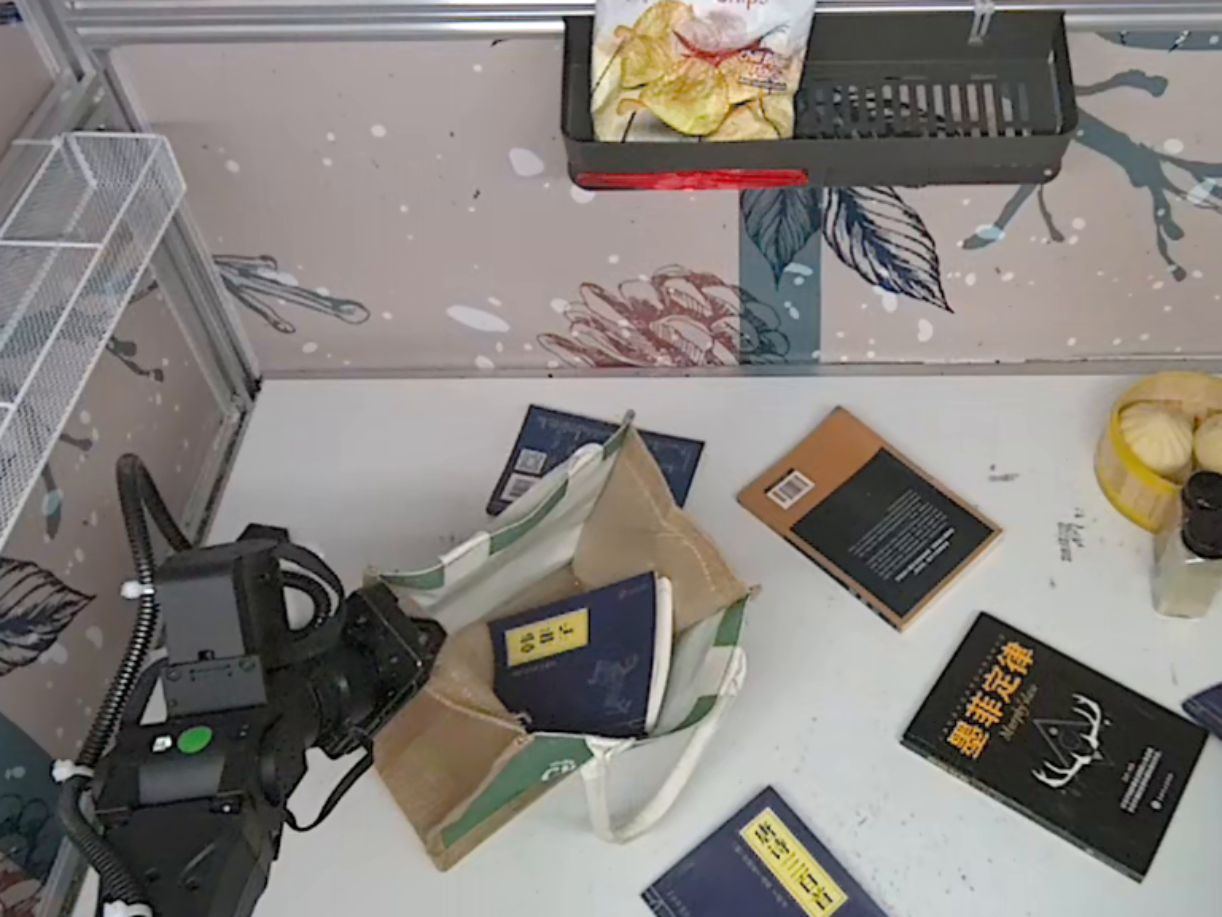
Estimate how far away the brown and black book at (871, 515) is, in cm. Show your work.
Real size ≈ 22.0 cm
Opposite edges: (783, 445), (959, 585)
Size in the image = sqrt((959 - 783)^2 + (585 - 445)^2) = 225 px
Focal length ≈ 1160 px
Depth = focal length * real size / size in the image = 1160 * 22.0 / 225 = 113.4 cm
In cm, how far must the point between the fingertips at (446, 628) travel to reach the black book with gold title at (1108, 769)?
53.0
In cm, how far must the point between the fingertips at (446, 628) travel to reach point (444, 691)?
6.0
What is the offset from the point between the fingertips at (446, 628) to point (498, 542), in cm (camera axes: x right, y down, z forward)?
3.6, -6.0, 0.5
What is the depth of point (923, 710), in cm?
96.4
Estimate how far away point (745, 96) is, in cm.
87.6
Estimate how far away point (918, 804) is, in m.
0.927
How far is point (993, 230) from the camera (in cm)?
116.2
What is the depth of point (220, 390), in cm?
125.3
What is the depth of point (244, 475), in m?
1.176
